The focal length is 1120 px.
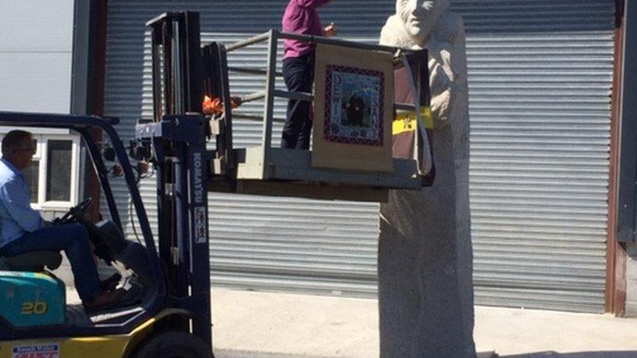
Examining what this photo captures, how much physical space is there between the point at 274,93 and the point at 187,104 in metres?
0.67

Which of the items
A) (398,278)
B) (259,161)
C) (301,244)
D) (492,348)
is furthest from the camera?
(301,244)

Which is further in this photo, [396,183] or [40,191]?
[40,191]

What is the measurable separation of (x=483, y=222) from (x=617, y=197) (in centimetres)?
158

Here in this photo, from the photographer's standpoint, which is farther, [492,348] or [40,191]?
[40,191]

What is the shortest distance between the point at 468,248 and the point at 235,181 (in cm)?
253

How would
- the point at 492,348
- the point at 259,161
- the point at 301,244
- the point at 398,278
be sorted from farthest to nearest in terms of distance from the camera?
1. the point at 301,244
2. the point at 492,348
3. the point at 398,278
4. the point at 259,161

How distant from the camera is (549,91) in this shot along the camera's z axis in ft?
43.2

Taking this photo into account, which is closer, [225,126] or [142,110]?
[225,126]

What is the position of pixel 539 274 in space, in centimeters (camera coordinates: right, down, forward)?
(258, 111, 1315)

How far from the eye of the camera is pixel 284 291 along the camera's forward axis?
550 inches

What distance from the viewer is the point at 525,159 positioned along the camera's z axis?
13.2 meters

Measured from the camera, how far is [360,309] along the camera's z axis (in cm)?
1311

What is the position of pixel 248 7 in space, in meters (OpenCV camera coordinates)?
(-0.88, -2.15, 14.00)

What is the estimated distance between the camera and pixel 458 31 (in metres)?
9.71

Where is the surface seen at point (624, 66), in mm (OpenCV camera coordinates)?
(3426, -1265, 12621)

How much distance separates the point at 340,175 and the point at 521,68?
218 inches

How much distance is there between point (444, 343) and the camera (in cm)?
955

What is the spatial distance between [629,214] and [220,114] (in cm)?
603

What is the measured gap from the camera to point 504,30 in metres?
13.3

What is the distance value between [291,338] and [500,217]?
314 centimetres

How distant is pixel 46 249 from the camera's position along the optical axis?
25.1 feet

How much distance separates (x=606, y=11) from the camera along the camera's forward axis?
1297 centimetres
